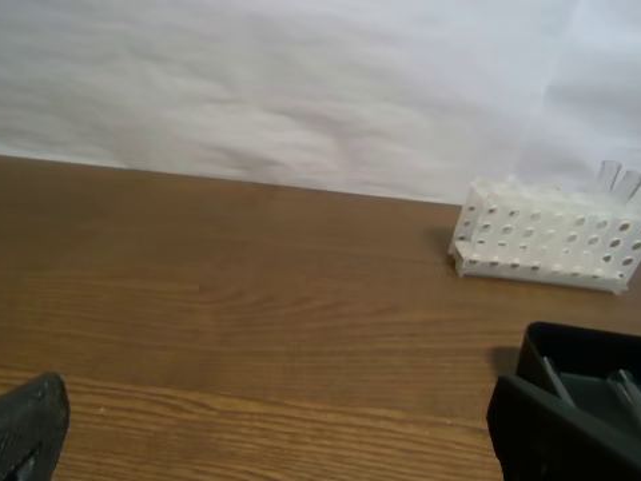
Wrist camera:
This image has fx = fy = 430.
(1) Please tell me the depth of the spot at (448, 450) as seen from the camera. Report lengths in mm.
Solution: 291 mm
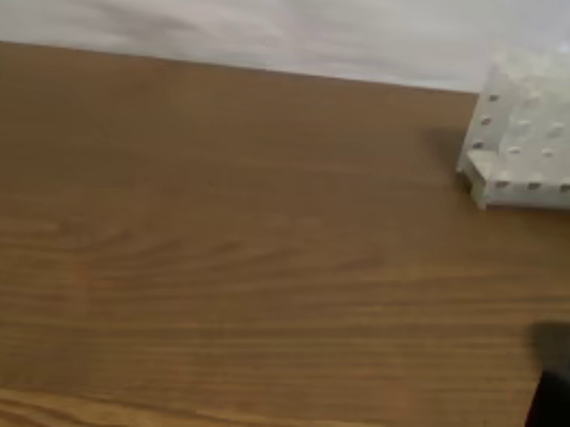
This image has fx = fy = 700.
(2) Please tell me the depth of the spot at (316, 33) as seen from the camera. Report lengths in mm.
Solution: 610 mm
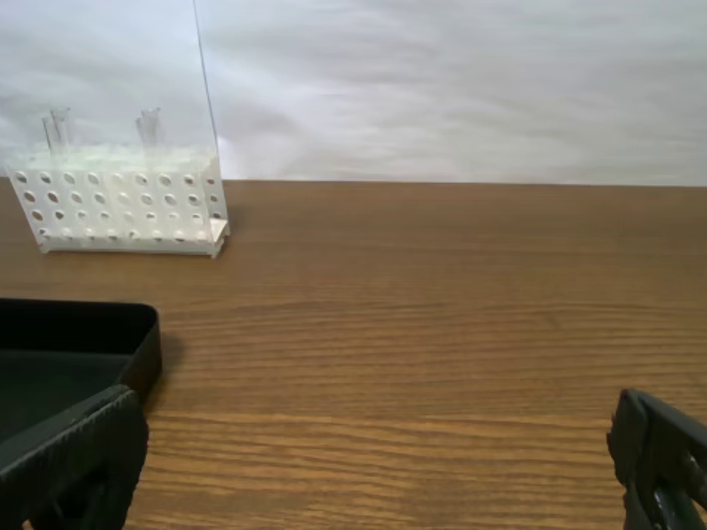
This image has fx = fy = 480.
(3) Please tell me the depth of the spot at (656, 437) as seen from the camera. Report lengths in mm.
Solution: 76 mm
